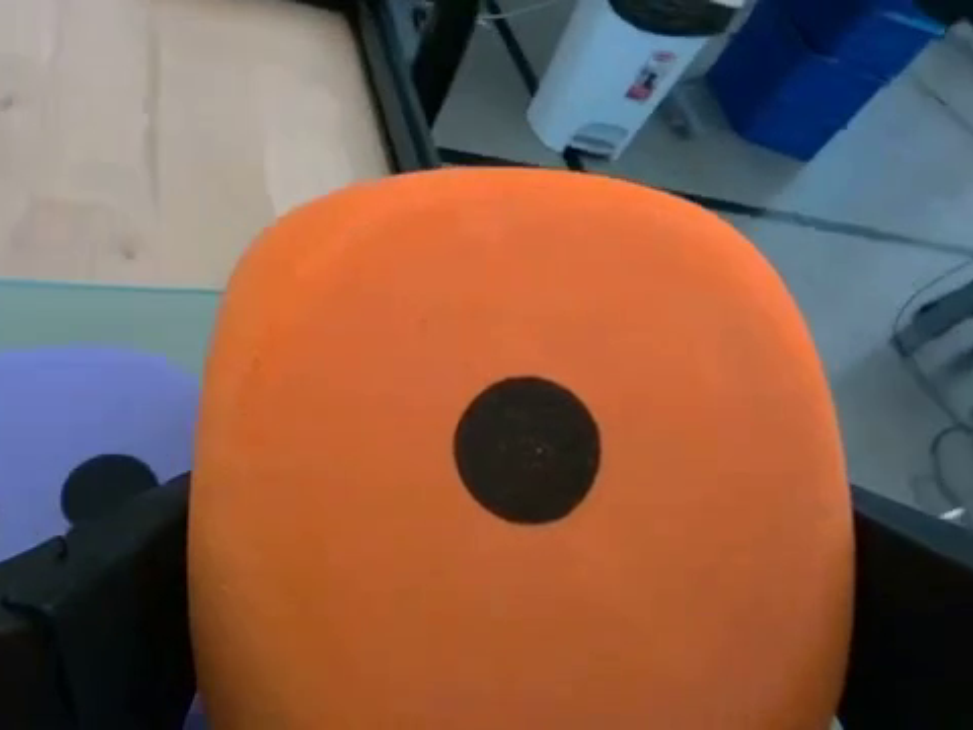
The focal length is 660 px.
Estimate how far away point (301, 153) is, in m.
0.330
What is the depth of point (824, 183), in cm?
282.8
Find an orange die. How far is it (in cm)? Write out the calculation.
Position in the image: (528, 447)
Endpoints: (197, 449), (840, 449)
Apparent span = 840 - 197 = 643 px
Real span ≈ 7.2 cm
Depth = focal length * real span / apparent span = 660 * 7.2 / 643 = 7.4 cm
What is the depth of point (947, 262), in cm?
272.8
